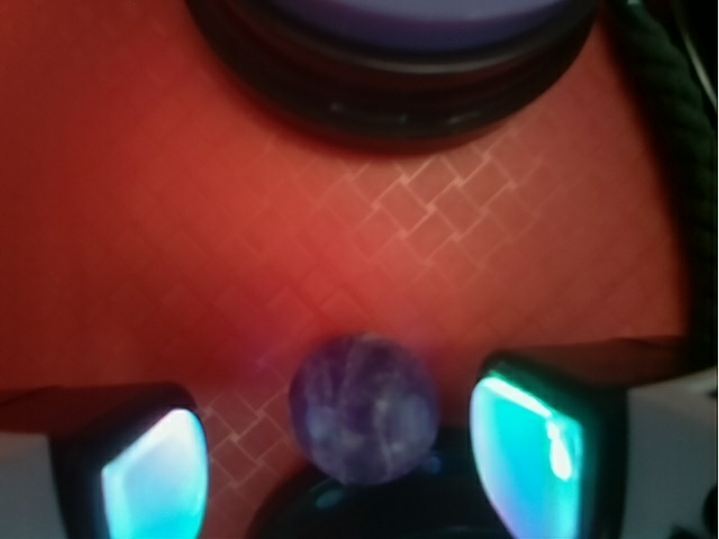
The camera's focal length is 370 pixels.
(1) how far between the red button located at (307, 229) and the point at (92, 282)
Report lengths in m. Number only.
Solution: not in frame
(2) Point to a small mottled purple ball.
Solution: (362, 408)
